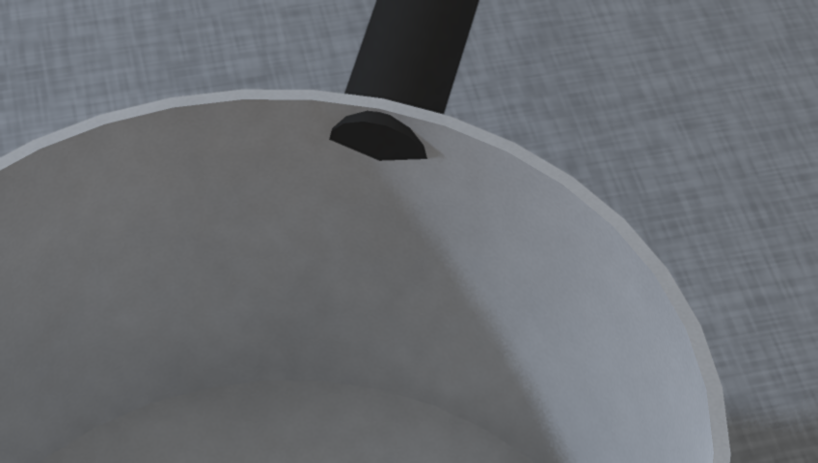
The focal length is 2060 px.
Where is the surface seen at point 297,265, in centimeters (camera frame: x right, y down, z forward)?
(-2.5, 0.8, 46.2)

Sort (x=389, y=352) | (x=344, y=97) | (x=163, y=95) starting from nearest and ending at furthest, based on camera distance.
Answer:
(x=344, y=97), (x=389, y=352), (x=163, y=95)

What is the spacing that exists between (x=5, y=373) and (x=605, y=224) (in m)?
0.137

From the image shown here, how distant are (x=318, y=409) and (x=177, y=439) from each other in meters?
0.034

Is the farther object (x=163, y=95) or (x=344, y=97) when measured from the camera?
(x=163, y=95)

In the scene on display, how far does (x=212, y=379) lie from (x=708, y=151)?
0.151 m

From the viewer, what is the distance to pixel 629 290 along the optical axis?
40.5cm

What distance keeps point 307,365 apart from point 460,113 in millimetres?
102

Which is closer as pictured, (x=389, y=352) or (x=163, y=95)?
(x=389, y=352)

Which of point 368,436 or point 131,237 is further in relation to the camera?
point 368,436

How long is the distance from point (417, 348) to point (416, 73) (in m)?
0.074

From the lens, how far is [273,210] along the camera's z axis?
1.472 feet

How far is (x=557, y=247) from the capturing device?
0.422 m

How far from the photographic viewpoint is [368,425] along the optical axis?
482 mm

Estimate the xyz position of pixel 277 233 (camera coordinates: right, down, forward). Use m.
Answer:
(-0.029, 0.001, 0.454)

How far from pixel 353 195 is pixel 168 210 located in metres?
0.040

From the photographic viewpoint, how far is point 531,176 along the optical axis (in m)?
0.414

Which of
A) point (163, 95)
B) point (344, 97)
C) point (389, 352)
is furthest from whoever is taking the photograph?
point (163, 95)

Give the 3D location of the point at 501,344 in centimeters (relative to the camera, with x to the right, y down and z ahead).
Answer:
(2.0, 2.5, 45.7)

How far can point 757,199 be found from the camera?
0.537 meters

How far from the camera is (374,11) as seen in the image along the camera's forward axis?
1.457ft

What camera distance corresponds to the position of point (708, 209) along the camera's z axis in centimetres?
53.4

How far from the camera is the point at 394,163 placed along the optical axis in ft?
1.421
